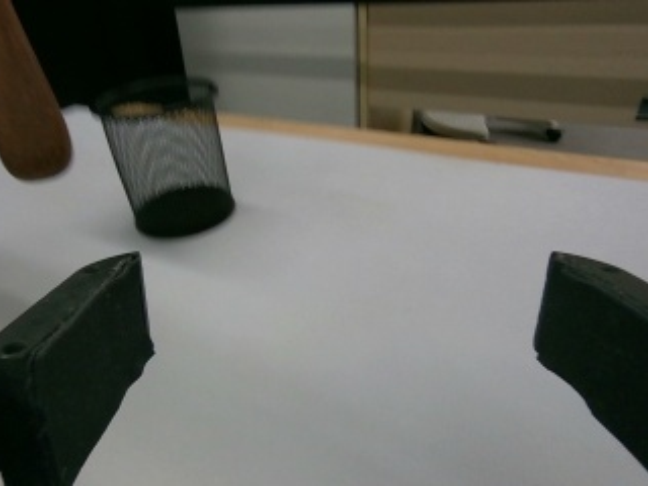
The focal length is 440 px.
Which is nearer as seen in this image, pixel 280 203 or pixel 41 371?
pixel 41 371

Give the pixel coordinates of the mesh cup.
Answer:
(169,156)

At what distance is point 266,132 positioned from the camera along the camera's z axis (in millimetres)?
526

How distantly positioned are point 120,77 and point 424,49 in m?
1.00

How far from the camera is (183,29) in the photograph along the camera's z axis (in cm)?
166.8

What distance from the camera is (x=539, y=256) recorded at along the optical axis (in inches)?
11.65

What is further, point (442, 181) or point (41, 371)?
point (442, 181)

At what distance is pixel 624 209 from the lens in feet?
1.11

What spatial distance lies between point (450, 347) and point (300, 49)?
1.49m

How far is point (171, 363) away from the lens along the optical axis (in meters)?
0.23

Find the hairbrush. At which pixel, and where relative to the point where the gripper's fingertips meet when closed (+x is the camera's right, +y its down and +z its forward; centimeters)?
[17,92], offset (-13.1, -7.2, 6.3)

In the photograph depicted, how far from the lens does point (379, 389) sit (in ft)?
0.70

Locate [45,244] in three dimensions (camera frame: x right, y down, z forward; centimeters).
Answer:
(-22.1, 0.1, 33.6)

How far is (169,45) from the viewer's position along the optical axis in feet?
5.26

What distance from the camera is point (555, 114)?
4.293ft

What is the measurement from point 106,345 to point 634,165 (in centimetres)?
48.7

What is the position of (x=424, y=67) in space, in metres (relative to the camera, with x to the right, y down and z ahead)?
(0.315, -0.554, 1.403)

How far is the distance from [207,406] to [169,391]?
23 mm

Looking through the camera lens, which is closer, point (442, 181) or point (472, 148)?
point (442, 181)
